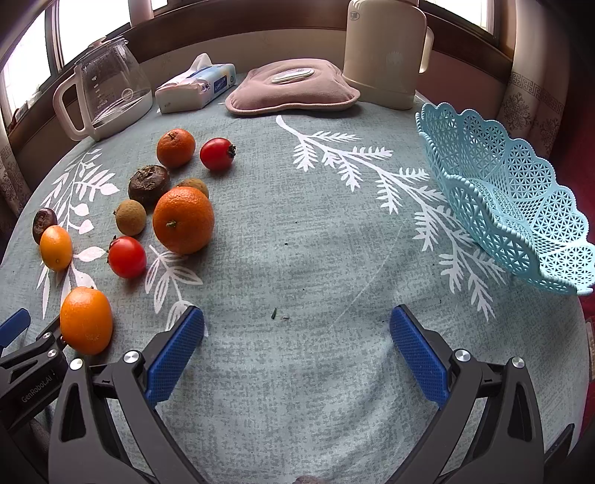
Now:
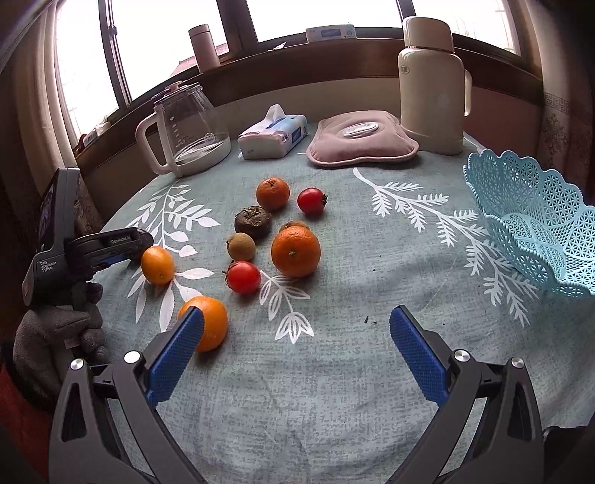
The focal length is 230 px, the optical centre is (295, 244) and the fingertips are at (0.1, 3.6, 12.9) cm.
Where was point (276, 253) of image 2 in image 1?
[156, 224]
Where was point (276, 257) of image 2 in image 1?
[157, 229]
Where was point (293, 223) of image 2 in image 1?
[185, 183]
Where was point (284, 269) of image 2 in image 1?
[169, 244]
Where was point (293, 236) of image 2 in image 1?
[174, 200]
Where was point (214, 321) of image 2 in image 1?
[92, 317]
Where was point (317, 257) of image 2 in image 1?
[207, 226]
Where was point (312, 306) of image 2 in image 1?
[206, 294]
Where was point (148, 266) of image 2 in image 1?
[45, 251]
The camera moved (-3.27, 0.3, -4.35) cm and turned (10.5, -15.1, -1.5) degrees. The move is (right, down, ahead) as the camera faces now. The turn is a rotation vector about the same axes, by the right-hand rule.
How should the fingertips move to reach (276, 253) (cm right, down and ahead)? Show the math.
Match in image 1: (156, 224)
Lens distortion: too large to triangulate
Depth by eye ≈ 17.4 cm
Right of the camera = (x - centre x) * depth / focal length = (276 - 295) * 17.4 / 230 = -1.4 cm
Down from the camera = (y - centre y) * depth / focal length = (253 - 244) * 17.4 / 230 = 0.7 cm
Offset = (right, down, depth) - fingertips = (-1.4, 0.7, 17.4) - (0.1, 3.6, 12.9) = (-1.5, -2.9, 4.5) cm
Between the fingers? no
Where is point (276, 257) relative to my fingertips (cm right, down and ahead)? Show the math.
Match in image 1: (157, 229)
Lens distortion: too large to triangulate
Depth by eye ≈ 17.4 cm
Right of the camera = (x - centre x) * depth / focal length = (276 - 295) * 17.4 / 230 = -1.4 cm
Down from the camera = (y - centre y) * depth / focal length = (257 - 244) * 17.4 / 230 = 1.0 cm
Offset = (right, down, depth) - fingertips = (-1.4, 1.0, 17.4) - (0.1, 3.6, 12.9) = (-1.5, -2.6, 4.5) cm
Between the fingers? no
